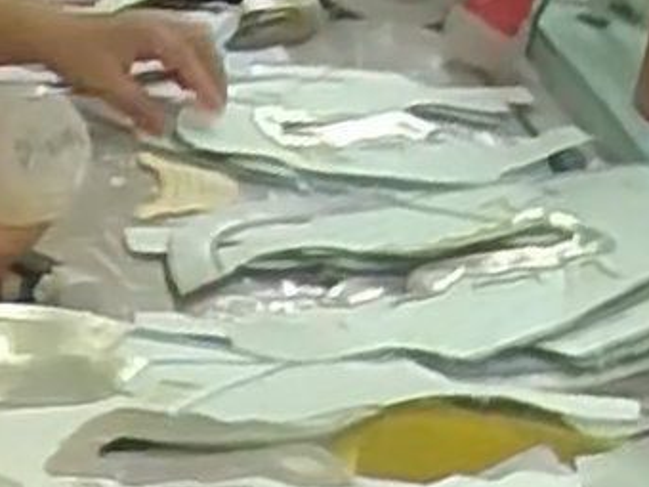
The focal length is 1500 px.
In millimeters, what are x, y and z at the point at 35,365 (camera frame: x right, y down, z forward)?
(-123, 52, 632)

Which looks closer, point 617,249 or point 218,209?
point 617,249

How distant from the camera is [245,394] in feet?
2.04

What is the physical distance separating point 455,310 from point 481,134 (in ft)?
1.01

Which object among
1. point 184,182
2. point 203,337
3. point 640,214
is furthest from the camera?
point 184,182

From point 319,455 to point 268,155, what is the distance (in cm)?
35.1

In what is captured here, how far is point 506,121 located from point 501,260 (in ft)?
0.91

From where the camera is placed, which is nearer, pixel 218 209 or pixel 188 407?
pixel 188 407

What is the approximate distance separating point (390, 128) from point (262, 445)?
16.88 inches

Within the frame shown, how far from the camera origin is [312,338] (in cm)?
69.1

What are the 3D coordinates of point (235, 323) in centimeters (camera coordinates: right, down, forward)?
(-4.3, 3.9, 71.9)

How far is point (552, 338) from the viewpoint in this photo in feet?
2.25

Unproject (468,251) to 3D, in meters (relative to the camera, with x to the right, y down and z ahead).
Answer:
(0.073, 0.004, 0.764)

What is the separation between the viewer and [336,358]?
663 millimetres

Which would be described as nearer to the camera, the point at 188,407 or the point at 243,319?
the point at 188,407

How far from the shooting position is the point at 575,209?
79.3 cm

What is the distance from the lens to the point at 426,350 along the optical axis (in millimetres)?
667

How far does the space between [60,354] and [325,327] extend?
130 millimetres

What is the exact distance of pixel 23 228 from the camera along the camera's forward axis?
666mm

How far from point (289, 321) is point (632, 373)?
161mm

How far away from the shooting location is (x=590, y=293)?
0.71 m

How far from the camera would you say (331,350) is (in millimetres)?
672

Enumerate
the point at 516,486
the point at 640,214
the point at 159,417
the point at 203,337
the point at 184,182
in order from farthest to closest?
the point at 184,182, the point at 640,214, the point at 203,337, the point at 159,417, the point at 516,486
